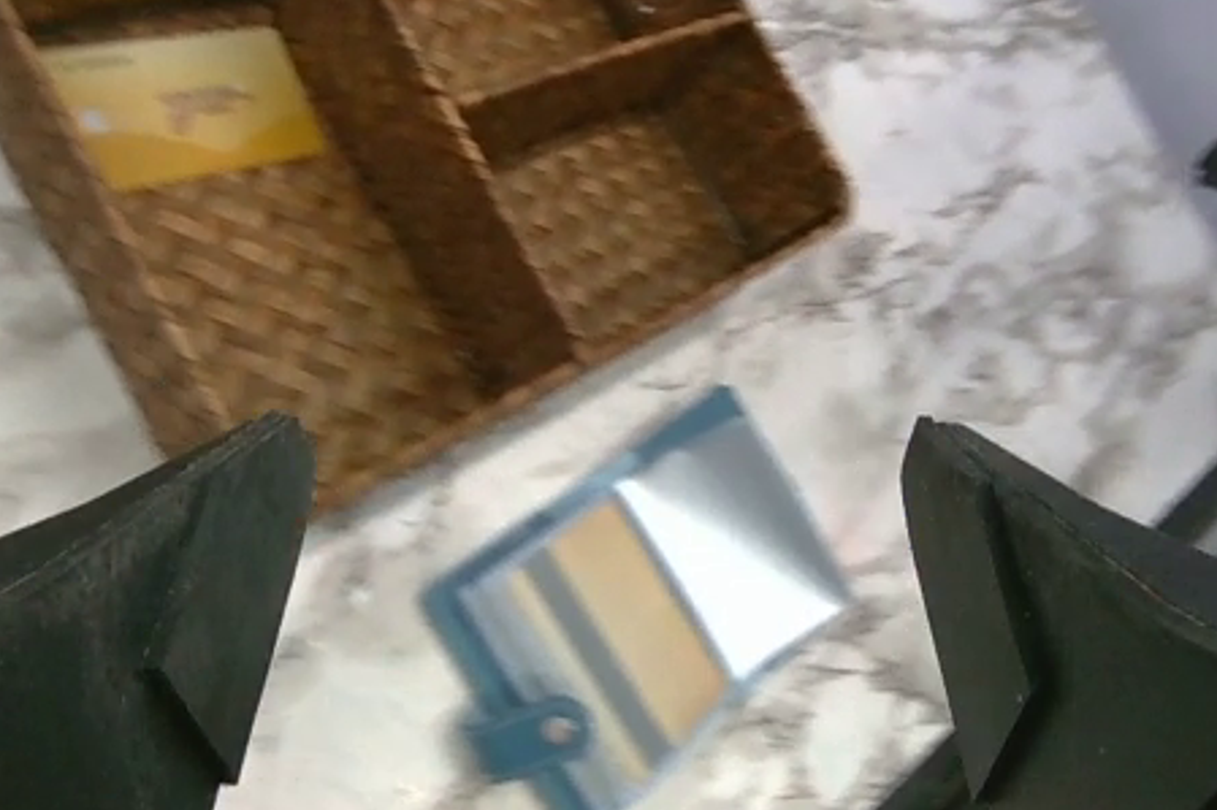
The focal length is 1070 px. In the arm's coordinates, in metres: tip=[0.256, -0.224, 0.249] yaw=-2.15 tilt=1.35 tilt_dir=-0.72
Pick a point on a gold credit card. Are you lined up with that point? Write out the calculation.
Gold credit card: at (174, 109)
Spot straight below the gripper: (238, 643)
Gap right in the image ≈ -0.051 m
Gap up in the image ≈ 0.175 m
Image right, in the arm's axes = (cos(yaw), sin(yaw)) = (cos(-2.15), sin(-2.15)) = (-0.547, -0.837)
Image up, in the arm's axes = (-sin(yaw), cos(yaw)) = (0.837, -0.547)
Move = gap right × image right + gap up × image up = -0.051 × (-0.547, -0.837) + 0.175 × (0.837, -0.547) = (0.174, -0.053) m
Target = tip + move = (0.256, -0.224) + (0.174, -0.053) = (0.430, -0.277) m
Distance to move = √(0.174² + (-0.053)²) = 0.182 m
Lined up (within 0.02 m)? 0.182 ≥ 0.02, so no
